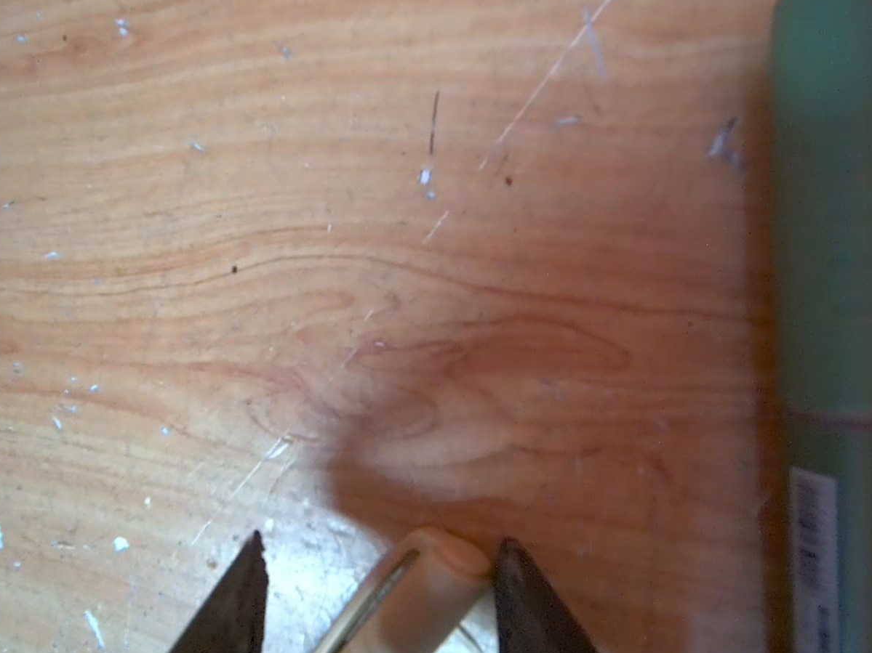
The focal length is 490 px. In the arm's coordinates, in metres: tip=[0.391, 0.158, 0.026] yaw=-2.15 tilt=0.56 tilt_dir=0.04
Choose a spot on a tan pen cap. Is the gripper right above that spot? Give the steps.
Tan pen cap: pixel (393, 629)
Spot straight below the gripper: (396, 553)
Gap right in the image ≈ 0.002 m
Gap up in the image ≈ -0.011 m
Image right, in the arm's axes = (cos(yaw), sin(yaw)) = (cos(-2.15), sin(-2.15)) = (-0.547, -0.837)
Image up, in the arm's axes = (-sin(yaw), cos(yaw)) = (0.837, -0.547)
Move = gap right × image right + gap up × image up = 0.002 × (-0.547, -0.837) + (-0.011) × (0.837, -0.547) = (-0.010, 0.004) m
New position = tip + move = (0.391, 0.158) + (-0.010, 0.004) = (0.381, 0.162) m
Distance to move = √((-0.010)² + 0.004²) = 0.011 m
Lined up (within 0.02 m)? 0.011 < 0.02, so yes
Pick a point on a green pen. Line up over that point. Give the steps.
Green pen: pixel (833, 584)
Spot straight below the gripper: (396, 553)
Gap right in the image ≈ 0.070 m
Gap up in the image ≈ 0.012 m (measured parallel to the ground, though from here the point appears below the landing spot)
Image right, in the arm's axes = (cos(yaw), sin(yaw)) = (cos(-2.15), sin(-2.15)) = (-0.547, -0.837)
Image up, in the arm's axes = (-sin(yaw), cos(yaw)) = (0.837, -0.547)
Move = gap right × image right + gap up × image up = 0.070 × (-0.547, -0.837) + 0.012 × (0.837, -0.547) = (-0.028, -0.065) m
New position = tip + move = (0.391, 0.158) + (-0.028, -0.065) = (0.363, 0.093) m
Distance to move = √((-0.028)² + (-0.065)²) = 0.071 m
Lined up before moving (within 0.02 m)? 0.071 ≥ 0.02, so no
